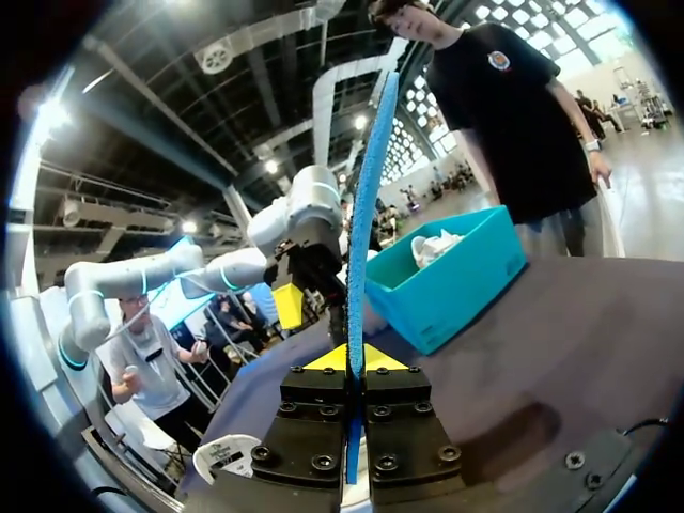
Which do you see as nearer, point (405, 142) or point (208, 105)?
point (208, 105)

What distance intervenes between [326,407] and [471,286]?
356mm

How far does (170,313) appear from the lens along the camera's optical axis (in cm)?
164.1

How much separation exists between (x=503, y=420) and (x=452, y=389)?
0.316ft

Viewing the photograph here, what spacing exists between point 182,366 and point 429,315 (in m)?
3.001

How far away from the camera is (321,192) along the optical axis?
36.2 cm

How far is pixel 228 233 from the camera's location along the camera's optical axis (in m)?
6.788

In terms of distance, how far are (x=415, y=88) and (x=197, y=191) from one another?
24.600ft

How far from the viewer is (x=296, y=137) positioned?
6.041 meters

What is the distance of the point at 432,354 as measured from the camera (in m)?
0.347

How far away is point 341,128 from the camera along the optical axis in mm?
6705

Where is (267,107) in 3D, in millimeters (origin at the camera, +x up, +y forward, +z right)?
(3916, 4359, -2251)

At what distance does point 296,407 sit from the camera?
67 millimetres

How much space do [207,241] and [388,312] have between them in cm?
800.9

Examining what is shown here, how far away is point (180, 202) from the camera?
197.30 inches

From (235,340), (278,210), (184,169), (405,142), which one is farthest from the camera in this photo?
(405,142)

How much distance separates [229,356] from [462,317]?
3986 millimetres

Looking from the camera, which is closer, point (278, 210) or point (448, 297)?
point (448, 297)

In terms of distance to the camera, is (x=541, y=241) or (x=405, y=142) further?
(x=405, y=142)

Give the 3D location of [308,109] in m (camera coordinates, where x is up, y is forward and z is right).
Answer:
(4.360, 5.230, -1.386)

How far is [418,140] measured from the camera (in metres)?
6.655

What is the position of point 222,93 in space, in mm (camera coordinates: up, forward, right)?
(3646, 3154, -2890)

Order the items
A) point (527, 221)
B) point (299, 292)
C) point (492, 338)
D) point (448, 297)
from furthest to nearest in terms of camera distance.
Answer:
point (527, 221)
point (448, 297)
point (492, 338)
point (299, 292)
